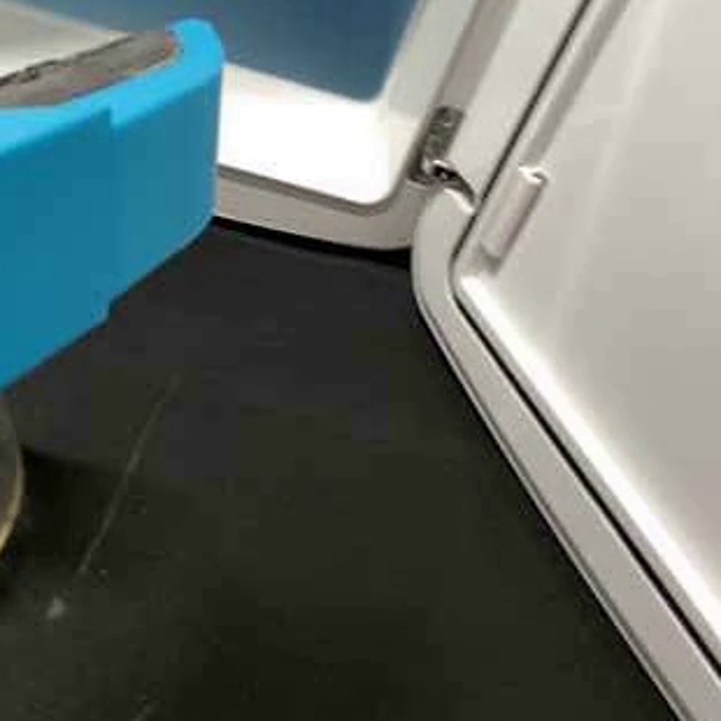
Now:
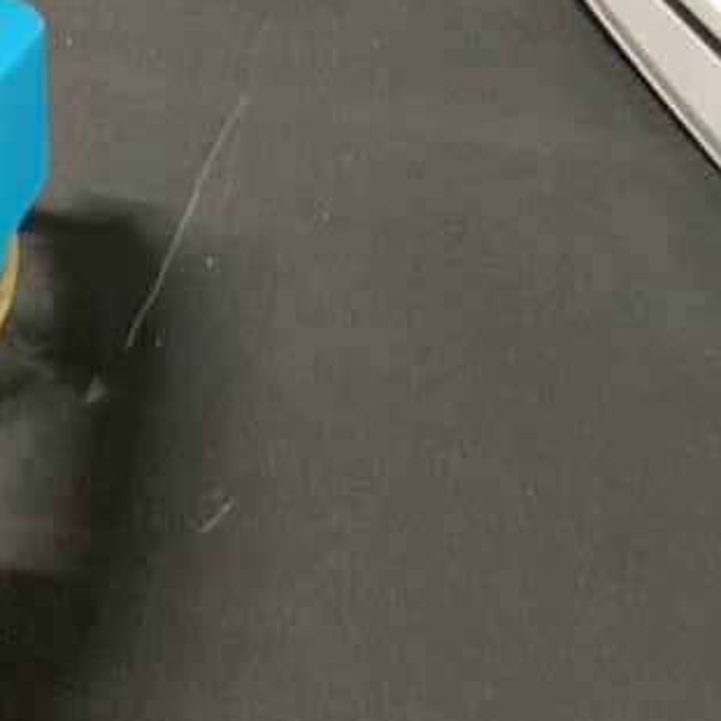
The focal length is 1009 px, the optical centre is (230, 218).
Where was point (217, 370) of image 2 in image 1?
[145, 598]
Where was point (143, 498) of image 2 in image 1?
[85, 695]
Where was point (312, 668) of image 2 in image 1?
out of view
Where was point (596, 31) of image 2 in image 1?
[437, 354]
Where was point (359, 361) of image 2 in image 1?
[250, 600]
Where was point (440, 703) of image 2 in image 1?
out of view
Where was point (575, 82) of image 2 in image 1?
[419, 393]
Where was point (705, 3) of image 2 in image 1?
[510, 355]
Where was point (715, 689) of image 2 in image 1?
out of view
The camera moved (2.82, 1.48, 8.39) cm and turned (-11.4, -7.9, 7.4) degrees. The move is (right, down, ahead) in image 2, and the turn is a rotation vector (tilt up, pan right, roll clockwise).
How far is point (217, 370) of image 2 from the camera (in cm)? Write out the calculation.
Match in image 1: (145, 598)
Lens distortion: small
With the camera's turn undone = (145, 598) rotated by (11.4, 7.9, -7.4) degrees = (320, 381)
Parallax in x = 320 − 217 = 103 px
Pixels from centre = 320 − 230 = 90 px
Depth = (focal length × move right − pixels from centre × move ahead) ÷ parallax = (1009 × 2.82 − 90 × 8.39) ÷ 103 = (2845.38 − 755.1) ÷ 103 = 2090.28 ÷ 103 = 20.3 cm
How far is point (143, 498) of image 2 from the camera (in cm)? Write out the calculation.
Match in image 1: (85, 695)
Lens distortion: small
With the camera's turn undone = (85, 695) rotated by (11.4, 7.9, -7.4) degrees = (276, 471)
Parallax in x = 276 − 143 = 133 px
Pixels from centre = 276 − 230 = 46 px
Depth = (focal length × move right − pixels from centre × move ahead) ÷ parallax = (1009 × 2.82 − 46 × 8.39) ÷ 133 = (2845.38 − 385.94) ÷ 133 = 2459.44 ÷ 133 = 18.5 cm
